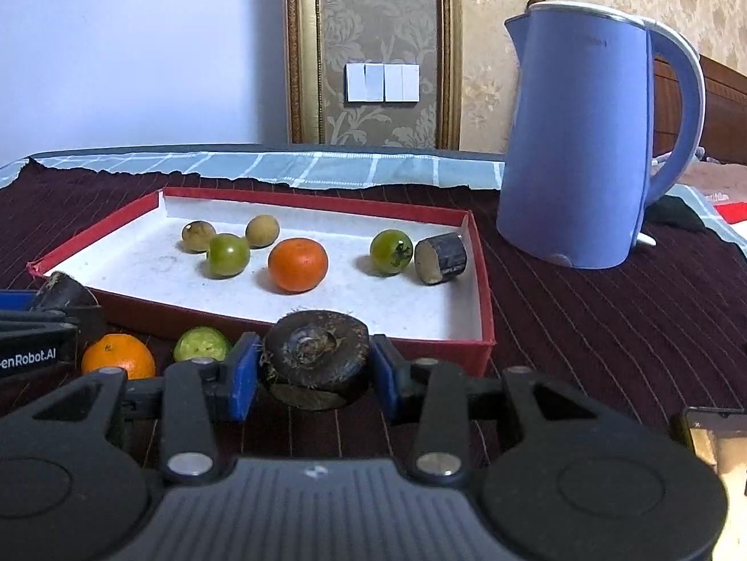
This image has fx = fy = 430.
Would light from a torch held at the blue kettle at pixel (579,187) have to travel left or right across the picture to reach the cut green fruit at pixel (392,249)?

left

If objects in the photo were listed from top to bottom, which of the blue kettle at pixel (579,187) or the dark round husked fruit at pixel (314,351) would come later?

the dark round husked fruit

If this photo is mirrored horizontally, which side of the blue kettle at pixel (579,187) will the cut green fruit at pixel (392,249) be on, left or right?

right

